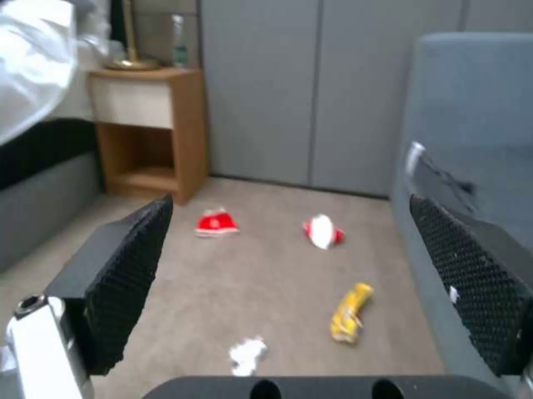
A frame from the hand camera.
**Determine the length of the flat red-and-white packet at pixel <217, 224>.**
That's around 0.146m.

**the crinkled yellow wrapper vs the rounder red-and-white packet at pixel <322, 231>, which is further away**
My answer is the rounder red-and-white packet.

**Which of the two, the small crumpled white tissue or the green label, is further from the camera?**
The green label is deeper.

**Could you estimate how far the grey upholstered sofa is from the camera?**
Somewhere near 0.955m.

**What's the range from the camera to the flat red-and-white packet at pixel <217, 224>?**
Roughly 1.069m from the viewpoint.

